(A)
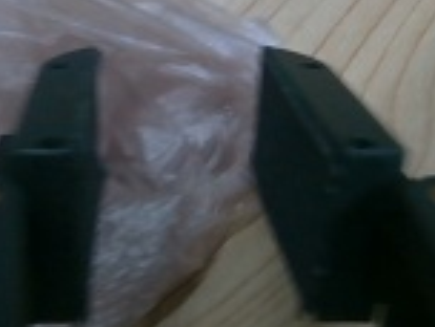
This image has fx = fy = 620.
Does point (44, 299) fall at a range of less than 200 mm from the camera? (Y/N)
Y
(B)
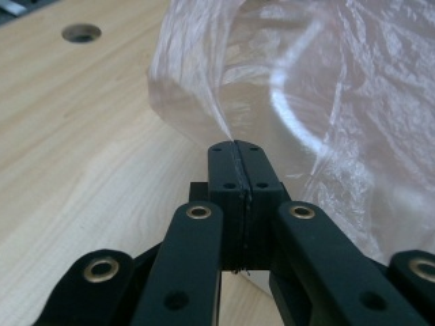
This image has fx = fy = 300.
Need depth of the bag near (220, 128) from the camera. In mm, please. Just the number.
155
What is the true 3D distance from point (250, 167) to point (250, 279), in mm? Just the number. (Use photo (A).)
20
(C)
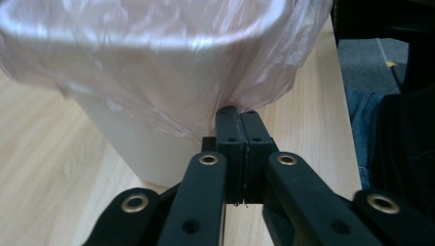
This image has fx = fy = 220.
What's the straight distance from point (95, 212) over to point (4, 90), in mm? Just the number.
247
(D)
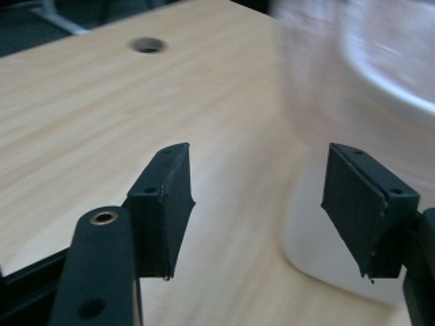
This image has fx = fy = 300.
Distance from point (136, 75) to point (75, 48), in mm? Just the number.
102
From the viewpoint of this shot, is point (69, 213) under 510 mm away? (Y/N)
Y
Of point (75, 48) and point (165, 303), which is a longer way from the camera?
point (75, 48)
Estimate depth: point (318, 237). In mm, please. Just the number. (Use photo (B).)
68
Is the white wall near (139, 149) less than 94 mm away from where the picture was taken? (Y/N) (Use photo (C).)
N
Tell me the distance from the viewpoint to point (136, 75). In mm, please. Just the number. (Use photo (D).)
369
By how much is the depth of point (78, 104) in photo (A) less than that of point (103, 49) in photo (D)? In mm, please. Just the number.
321
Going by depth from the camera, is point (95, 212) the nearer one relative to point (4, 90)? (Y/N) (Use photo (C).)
Y
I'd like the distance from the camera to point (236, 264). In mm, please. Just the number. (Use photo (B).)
90
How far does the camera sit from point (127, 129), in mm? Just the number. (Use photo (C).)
140
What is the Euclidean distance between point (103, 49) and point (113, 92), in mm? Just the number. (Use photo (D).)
102
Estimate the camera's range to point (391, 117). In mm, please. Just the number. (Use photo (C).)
266
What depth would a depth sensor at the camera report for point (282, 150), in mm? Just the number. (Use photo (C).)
231
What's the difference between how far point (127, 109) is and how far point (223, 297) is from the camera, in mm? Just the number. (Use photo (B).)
100
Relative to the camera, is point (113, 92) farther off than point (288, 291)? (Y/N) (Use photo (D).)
Y
